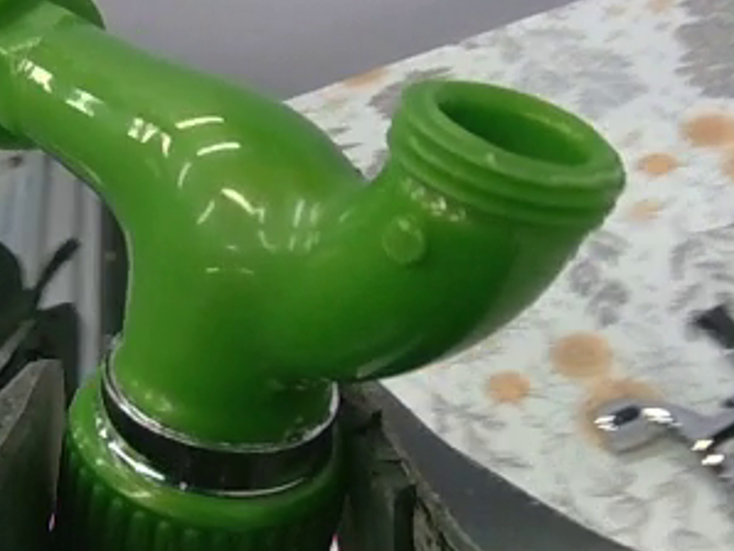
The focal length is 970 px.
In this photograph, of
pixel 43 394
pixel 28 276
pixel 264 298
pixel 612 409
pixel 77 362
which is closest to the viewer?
pixel 264 298

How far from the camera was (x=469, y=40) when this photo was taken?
71.5cm

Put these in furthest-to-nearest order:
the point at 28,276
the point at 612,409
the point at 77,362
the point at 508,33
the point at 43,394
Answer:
1. the point at 508,33
2. the point at 28,276
3. the point at 77,362
4. the point at 612,409
5. the point at 43,394

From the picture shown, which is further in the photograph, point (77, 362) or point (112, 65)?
point (77, 362)

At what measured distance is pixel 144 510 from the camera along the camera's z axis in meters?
0.109

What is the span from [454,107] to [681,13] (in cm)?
61.9

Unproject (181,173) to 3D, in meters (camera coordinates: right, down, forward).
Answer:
(-0.021, -0.011, 0.105)

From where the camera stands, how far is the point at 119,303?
1.998 feet

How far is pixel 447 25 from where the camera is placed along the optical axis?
2.554 ft

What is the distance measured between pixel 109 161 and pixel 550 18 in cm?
63.6

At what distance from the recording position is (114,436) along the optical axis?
4.48 inches

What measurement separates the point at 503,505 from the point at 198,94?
0.056 metres

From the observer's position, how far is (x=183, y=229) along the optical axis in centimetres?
10.4

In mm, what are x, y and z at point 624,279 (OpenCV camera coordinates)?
(130, 2, 522)

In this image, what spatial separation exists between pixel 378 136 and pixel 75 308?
0.233 metres

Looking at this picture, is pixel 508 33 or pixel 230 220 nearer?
pixel 230 220

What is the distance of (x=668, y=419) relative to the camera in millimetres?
437

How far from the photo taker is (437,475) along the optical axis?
10.1 cm

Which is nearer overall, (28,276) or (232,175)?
(232,175)

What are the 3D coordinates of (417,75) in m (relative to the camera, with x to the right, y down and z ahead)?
(0.034, -0.143, 0.701)

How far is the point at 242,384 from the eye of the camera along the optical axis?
0.108 metres

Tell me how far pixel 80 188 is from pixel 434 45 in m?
0.303

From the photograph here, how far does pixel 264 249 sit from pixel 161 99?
24mm
